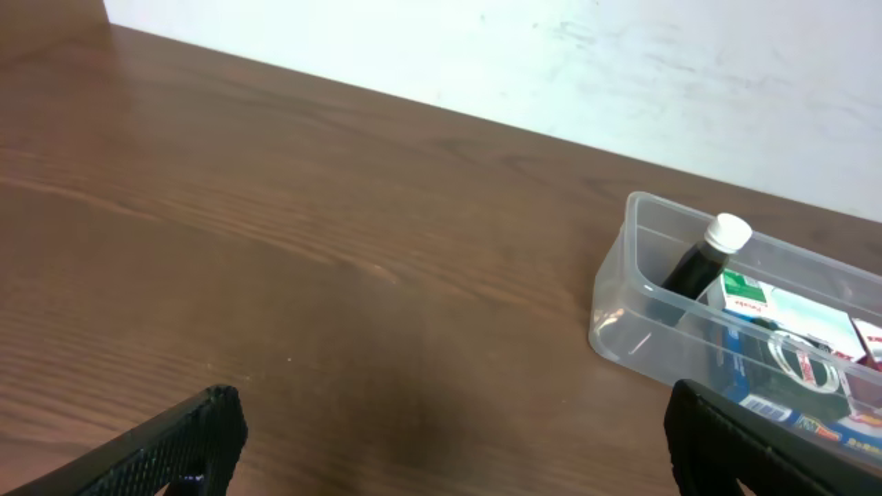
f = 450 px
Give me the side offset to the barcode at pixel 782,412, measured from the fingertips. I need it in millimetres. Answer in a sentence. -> Taken left-right from the claw, the barcode at pixel 782,412 is located 271 mm right.
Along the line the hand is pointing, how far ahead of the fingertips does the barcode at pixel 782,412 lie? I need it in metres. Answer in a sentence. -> For the fingertips to be even with the barcode at pixel 782,412, the arm must advance 0.190 m.
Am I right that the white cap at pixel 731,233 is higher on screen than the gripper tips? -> Yes.
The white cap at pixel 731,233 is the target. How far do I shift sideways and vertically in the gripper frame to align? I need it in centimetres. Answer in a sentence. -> The alignment correction needed for the white cap at pixel 731,233 in the gripper's frame is 23.3 cm right and 7.5 cm down.
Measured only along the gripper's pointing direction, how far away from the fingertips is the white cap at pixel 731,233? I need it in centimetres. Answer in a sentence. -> Depth-wise, along the approach, the white cap at pixel 731,233 lies in front of the fingers by 25.8 cm.
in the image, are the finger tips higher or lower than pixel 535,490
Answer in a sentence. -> The finger tips are higher in the image.
